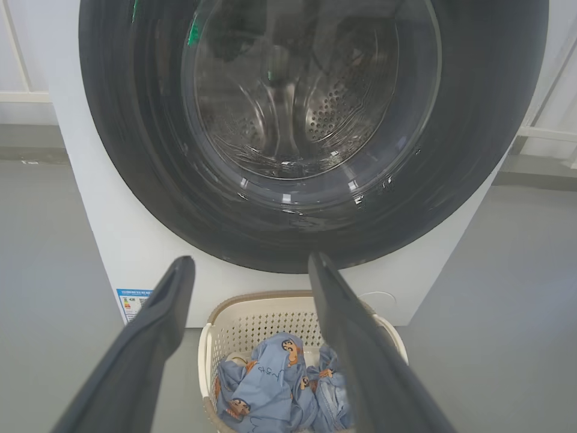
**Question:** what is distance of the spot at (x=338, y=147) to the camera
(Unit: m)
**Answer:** About 0.435 meters.

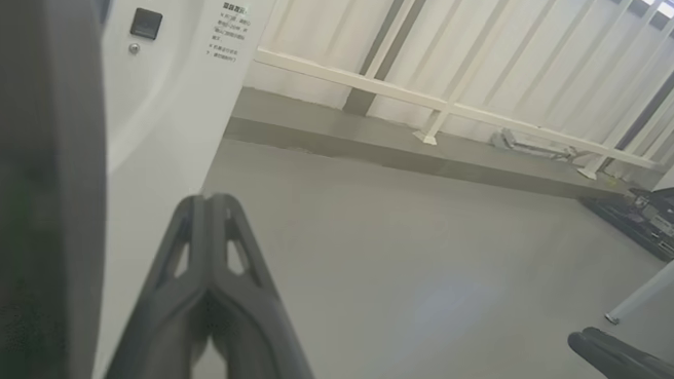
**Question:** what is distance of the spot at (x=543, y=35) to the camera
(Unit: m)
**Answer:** About 1.622 meters.

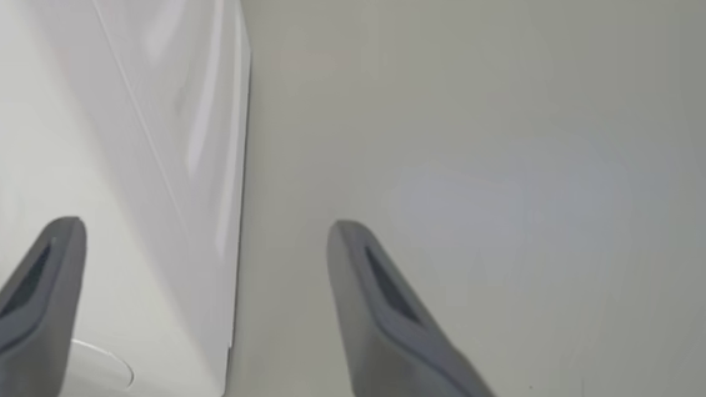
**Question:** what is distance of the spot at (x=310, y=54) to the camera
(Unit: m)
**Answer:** About 0.686 meters.

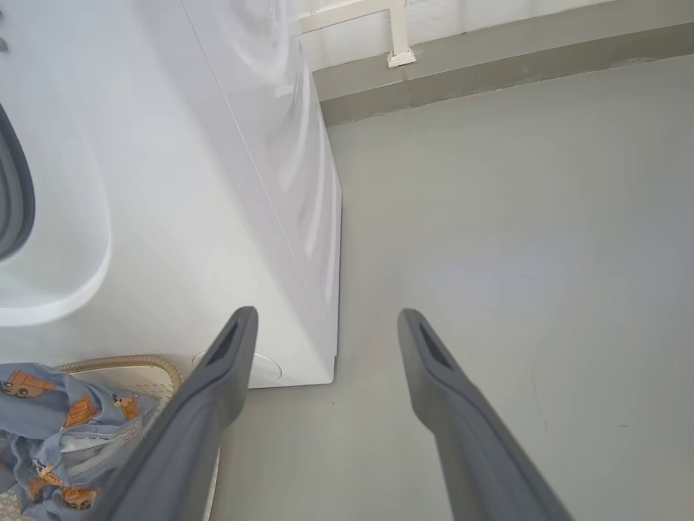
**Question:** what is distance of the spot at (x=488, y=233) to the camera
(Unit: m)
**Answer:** About 0.564 meters.

